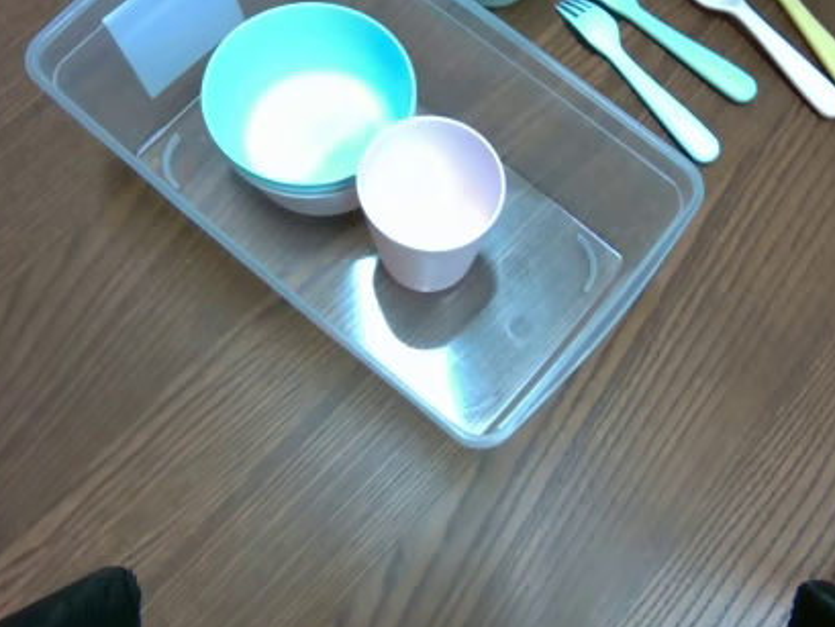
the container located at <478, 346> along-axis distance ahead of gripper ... 302 mm
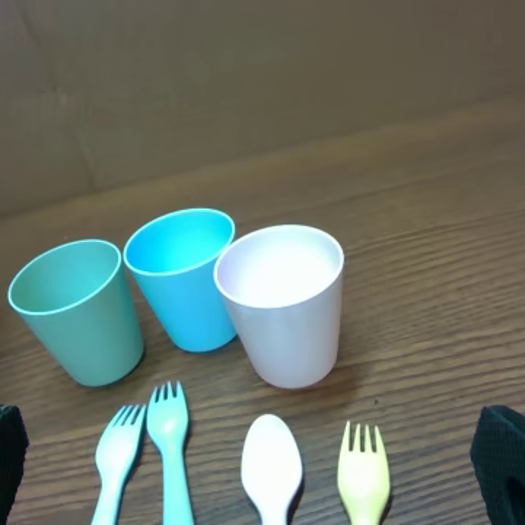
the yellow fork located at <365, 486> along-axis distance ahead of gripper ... 94 mm
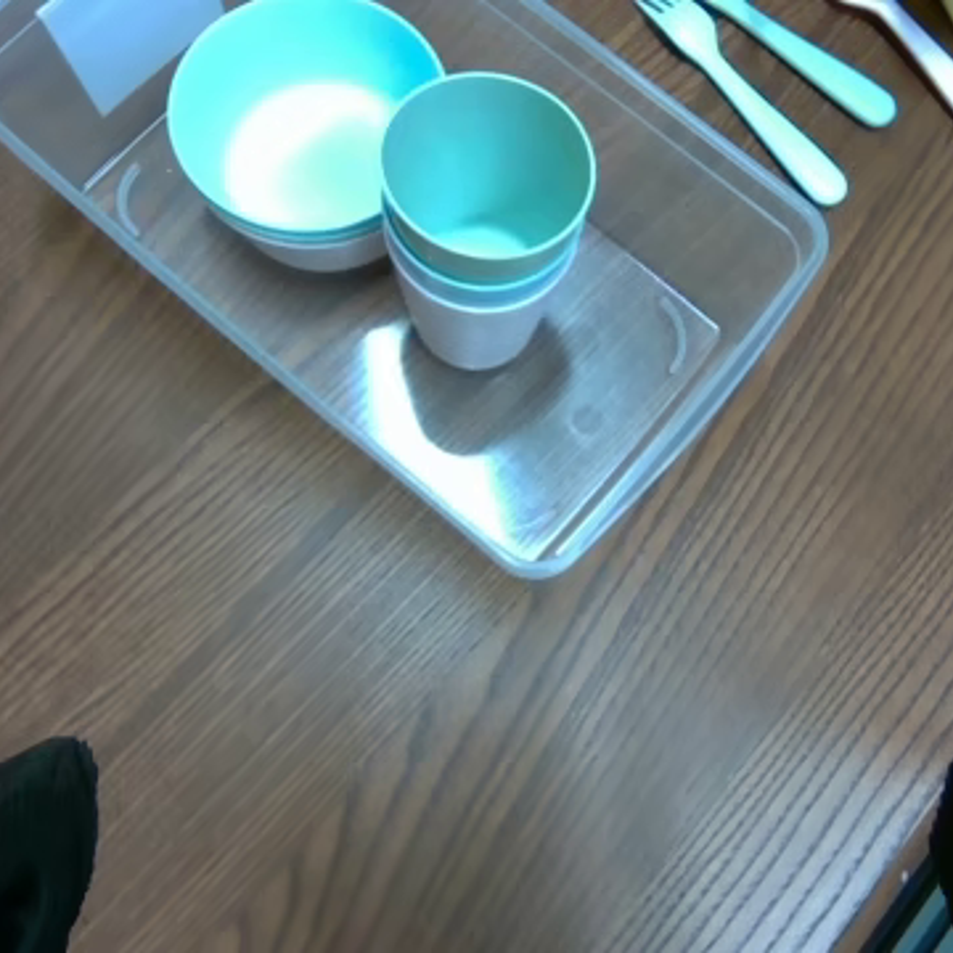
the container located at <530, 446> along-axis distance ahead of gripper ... 300 mm
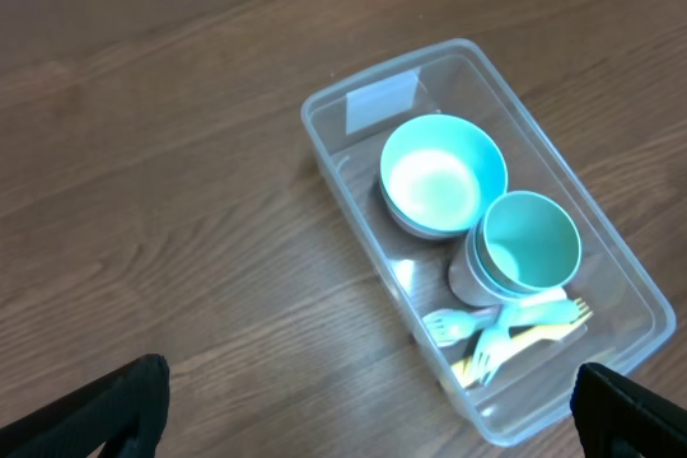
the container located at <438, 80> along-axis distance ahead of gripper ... 379 mm
